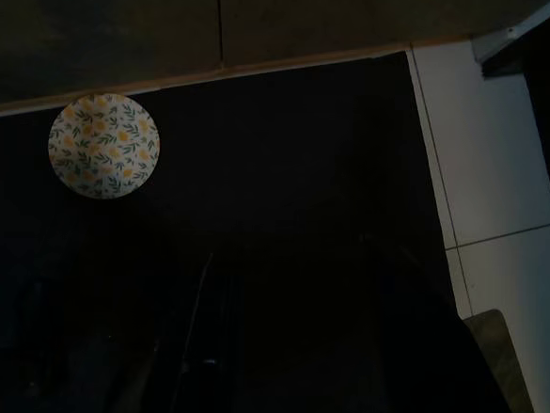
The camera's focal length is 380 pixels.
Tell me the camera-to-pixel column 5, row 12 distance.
38.5 cm.
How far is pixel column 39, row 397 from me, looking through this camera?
64.1 cm.
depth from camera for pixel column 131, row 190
67.6 cm.
